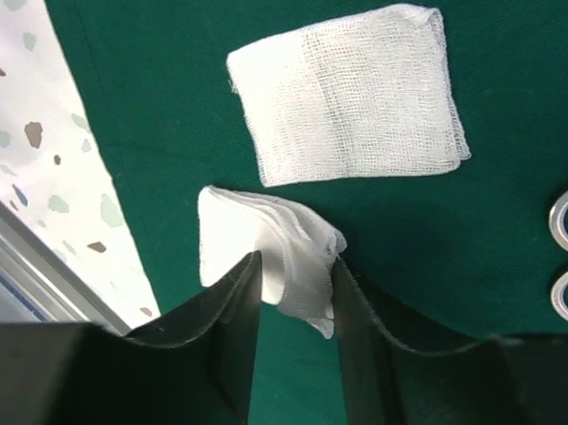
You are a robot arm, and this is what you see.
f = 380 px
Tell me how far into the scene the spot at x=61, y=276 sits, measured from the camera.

Around 28.3 cm

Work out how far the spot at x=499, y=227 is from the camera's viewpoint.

Around 11.2 cm

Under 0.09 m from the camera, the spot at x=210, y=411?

Yes

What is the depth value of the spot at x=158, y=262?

Around 20.5 cm

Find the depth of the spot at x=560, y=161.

Around 9.6 cm

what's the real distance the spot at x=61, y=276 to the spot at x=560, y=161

Around 30.8 cm

